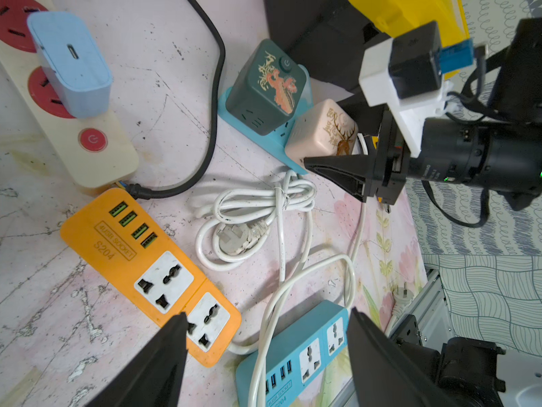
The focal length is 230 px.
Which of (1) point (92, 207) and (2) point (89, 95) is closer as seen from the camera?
(2) point (89, 95)

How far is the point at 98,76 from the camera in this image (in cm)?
13.5

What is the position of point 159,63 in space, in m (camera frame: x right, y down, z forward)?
(-0.118, -0.138, 0.236)

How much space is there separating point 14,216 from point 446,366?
50.3 centimetres

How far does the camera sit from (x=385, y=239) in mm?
479

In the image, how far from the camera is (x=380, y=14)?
0.260 metres

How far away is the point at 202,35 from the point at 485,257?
2.371 ft

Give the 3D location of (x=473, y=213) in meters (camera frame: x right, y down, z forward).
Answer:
(0.482, 0.022, 0.549)

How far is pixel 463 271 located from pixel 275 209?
596 millimetres

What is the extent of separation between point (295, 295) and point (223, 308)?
0.126 metres

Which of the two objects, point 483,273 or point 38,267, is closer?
point 38,267

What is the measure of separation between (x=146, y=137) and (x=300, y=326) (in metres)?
0.262

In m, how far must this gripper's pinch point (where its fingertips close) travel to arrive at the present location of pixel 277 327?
0.208

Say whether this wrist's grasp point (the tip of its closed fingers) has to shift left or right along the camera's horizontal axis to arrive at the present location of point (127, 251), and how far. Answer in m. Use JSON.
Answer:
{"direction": "left", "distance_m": 0.107}

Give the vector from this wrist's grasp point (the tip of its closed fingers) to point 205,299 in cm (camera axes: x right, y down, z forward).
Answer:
(-5.7, 3.1, 10.5)

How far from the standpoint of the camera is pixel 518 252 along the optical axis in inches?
19.82

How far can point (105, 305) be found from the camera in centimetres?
18.2

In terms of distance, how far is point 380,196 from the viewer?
0.233m

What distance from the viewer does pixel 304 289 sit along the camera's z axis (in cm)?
31.9

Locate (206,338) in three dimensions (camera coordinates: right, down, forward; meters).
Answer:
(-0.056, 0.108, 0.198)

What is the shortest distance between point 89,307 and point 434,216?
28.47 inches

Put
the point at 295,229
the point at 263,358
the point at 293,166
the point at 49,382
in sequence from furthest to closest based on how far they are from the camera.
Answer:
the point at 295,229
the point at 293,166
the point at 263,358
the point at 49,382

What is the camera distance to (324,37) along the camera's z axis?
0.295 meters

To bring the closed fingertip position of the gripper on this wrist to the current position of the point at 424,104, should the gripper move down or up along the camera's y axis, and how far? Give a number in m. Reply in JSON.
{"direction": "up", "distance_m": 0.113}

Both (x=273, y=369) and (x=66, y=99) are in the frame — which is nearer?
(x=66, y=99)

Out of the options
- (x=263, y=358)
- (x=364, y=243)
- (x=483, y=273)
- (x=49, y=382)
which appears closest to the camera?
(x=49, y=382)

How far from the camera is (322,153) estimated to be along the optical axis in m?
0.249
